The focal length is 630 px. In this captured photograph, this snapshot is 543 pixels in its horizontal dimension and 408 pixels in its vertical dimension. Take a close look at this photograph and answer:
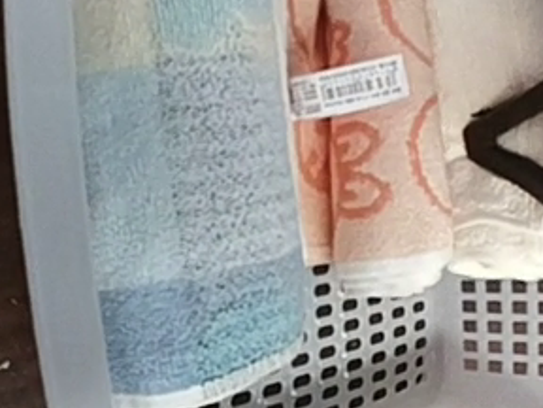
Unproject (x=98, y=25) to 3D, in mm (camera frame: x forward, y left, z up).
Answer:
(158, 44, 47)

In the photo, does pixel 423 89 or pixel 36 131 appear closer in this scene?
pixel 36 131

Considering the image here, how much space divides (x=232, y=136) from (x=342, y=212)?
7.4 cm

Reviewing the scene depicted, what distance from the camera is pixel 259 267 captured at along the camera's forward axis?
18.9 cm

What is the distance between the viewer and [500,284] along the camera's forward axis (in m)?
0.30

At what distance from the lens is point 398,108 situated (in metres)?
0.24

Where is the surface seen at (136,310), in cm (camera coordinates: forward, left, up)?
(16.8, 3.7, -2.9)

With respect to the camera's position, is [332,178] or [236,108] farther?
[332,178]

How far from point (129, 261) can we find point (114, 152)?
0.03 meters

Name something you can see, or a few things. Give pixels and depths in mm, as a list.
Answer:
- plain cream towel (494, 50): 245 mm
- grey-blue rolled towel (174, 163): 171 mm
- white slotted basket (51, 352): 114 mm
- barcode label (347, 87): 231 mm

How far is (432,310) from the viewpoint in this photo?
32.7cm

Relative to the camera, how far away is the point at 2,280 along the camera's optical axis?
0.677 feet

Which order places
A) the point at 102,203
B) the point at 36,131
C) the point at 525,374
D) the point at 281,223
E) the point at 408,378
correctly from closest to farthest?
the point at 36,131
the point at 102,203
the point at 281,223
the point at 525,374
the point at 408,378

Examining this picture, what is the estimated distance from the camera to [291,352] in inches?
8.06

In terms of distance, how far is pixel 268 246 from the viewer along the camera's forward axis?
0.19 meters

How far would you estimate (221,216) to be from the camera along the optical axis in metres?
0.18

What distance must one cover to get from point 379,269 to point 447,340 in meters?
0.11

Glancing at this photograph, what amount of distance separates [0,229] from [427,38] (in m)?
0.18
